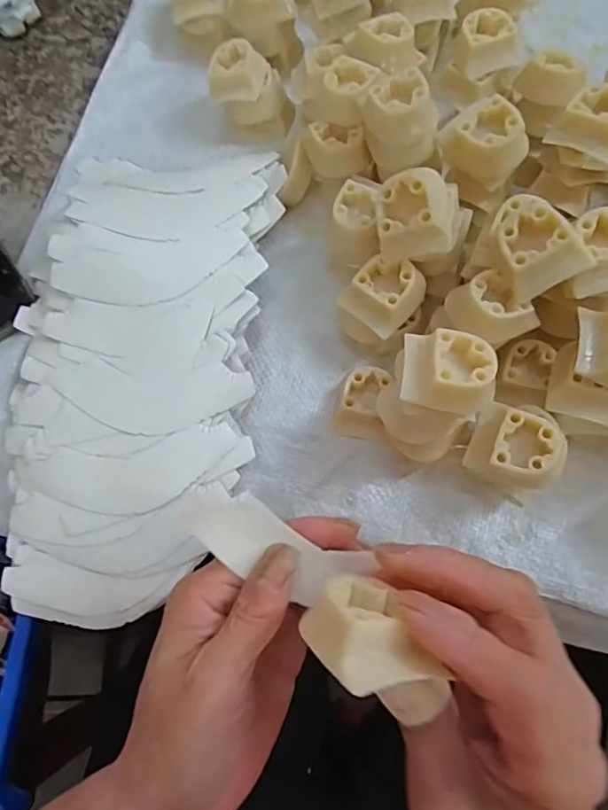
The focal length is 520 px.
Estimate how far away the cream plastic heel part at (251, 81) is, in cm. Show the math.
Edges: (212, 53), (288, 129)
Actual span ≈ 7.6 cm
Span in the image = √((288 - 212)² + (129 - 53)²) = 107 px
Distance = focal length · actual span / span in the image = 520 · 7.6 / 107 = 36.9 cm
